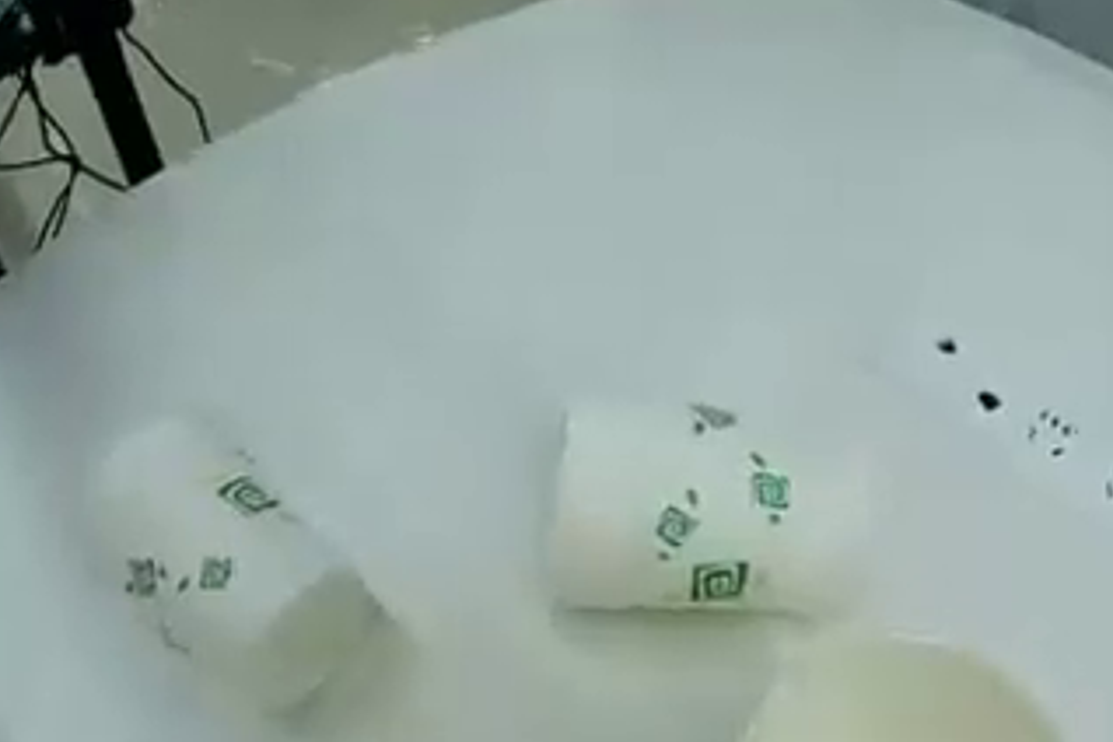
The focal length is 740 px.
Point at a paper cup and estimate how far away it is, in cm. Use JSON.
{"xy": [691, 509], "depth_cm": 19.2}
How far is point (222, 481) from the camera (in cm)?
19.3
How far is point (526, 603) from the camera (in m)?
0.236
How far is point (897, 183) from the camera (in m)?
0.404
